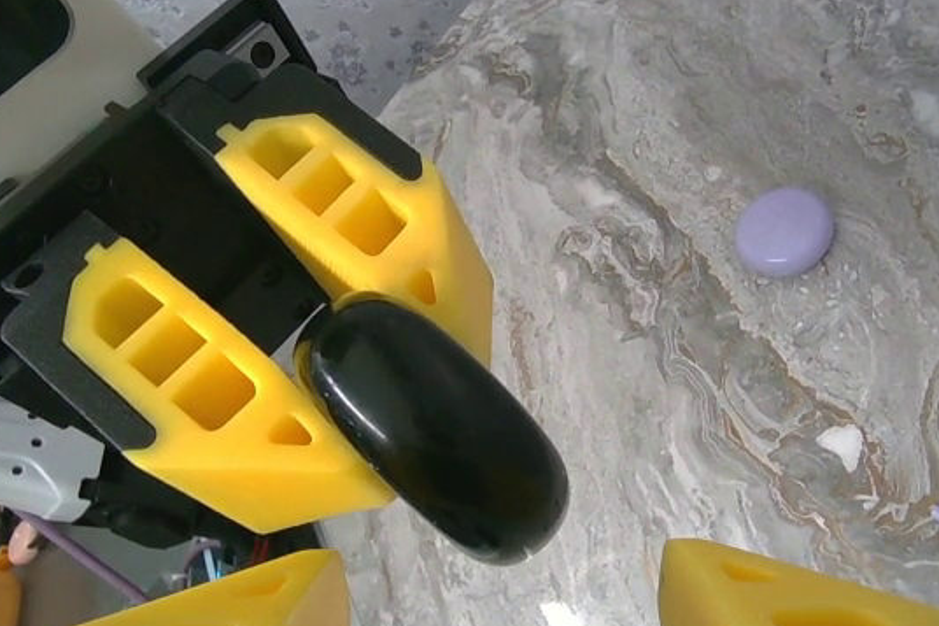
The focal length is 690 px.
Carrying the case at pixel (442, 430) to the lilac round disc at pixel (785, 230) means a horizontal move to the right in the frame.
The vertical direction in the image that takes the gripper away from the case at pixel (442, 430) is down.
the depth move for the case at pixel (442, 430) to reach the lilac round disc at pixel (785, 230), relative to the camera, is farther
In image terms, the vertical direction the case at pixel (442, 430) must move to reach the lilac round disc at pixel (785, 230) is up.
